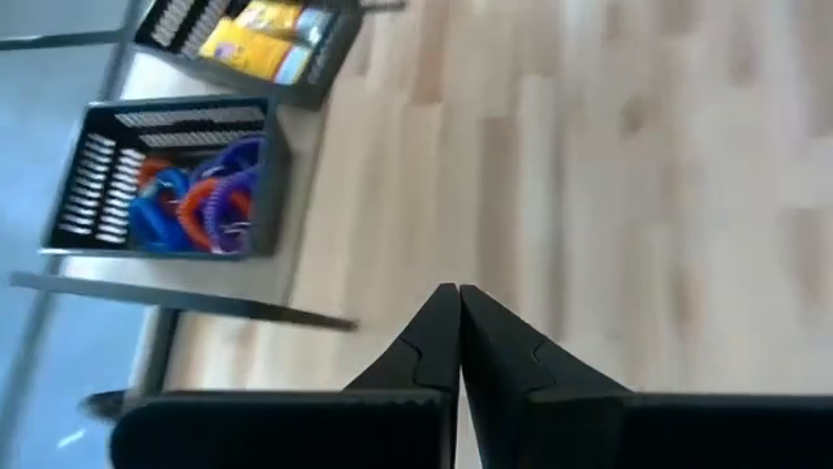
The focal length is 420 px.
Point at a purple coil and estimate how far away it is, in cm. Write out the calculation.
Position in the image: (227, 239)
Edges: (220, 250), (234, 174)
Span in pixels = √((234 - 220)² + (250 - 174)²) = 77 px
Physical span ≈ 5.2 cm
Depth = focal length · physical span / span in pixels = 420 · 5.2 / 77 = 28.4 cm
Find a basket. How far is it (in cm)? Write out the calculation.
Position in the image: (180, 128)
Edges: (67, 173), (289, 179)
Span in pixels = √((289 - 67)² + (179 - 173)²) = 222 px
Physical span ≈ 16.5 cm
Depth = focal length · physical span / span in pixels = 420 · 16.5 / 222 = 31.2 cm
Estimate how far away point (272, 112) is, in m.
0.29
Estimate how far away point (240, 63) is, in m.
0.35
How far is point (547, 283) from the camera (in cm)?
39.4
